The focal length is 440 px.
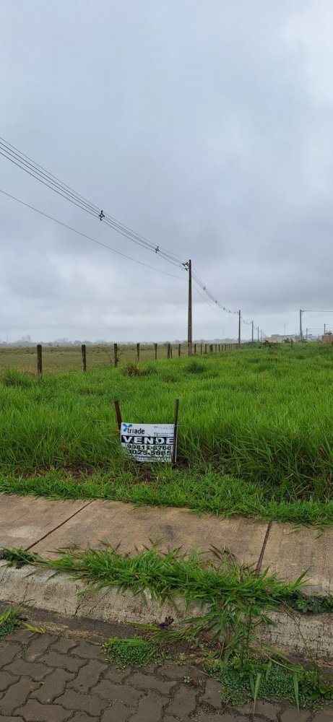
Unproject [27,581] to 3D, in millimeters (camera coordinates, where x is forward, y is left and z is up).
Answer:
(2615, 834, -1319)

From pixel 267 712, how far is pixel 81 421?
3.87m

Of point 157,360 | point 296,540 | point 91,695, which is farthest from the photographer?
point 157,360

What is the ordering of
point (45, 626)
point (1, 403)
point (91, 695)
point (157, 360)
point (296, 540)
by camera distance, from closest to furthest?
point (91, 695) < point (45, 626) < point (296, 540) < point (1, 403) < point (157, 360)

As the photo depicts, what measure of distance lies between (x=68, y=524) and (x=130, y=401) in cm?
366

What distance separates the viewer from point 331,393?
6.95m

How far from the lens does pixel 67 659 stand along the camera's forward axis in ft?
6.86

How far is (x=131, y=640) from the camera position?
7.07 ft

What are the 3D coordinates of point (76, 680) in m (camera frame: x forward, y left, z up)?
(1.95, 0.40, -1.42)

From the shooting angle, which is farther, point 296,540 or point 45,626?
point 296,540

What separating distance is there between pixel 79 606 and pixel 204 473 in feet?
6.76

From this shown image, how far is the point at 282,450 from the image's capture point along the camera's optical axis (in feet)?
13.5

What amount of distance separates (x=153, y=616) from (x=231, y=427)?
2507mm

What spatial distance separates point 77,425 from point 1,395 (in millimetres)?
2465

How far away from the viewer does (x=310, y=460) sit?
402cm

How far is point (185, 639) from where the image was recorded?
2.17 metres

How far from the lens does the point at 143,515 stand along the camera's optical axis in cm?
345

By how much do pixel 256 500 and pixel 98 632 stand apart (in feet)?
5.48

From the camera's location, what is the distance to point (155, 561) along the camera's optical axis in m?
2.64

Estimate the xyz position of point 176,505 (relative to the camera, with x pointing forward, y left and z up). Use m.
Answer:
(3.62, -0.08, -1.19)

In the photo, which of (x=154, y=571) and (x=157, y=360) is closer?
(x=154, y=571)

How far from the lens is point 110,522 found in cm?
330

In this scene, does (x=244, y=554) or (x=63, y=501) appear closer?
(x=244, y=554)
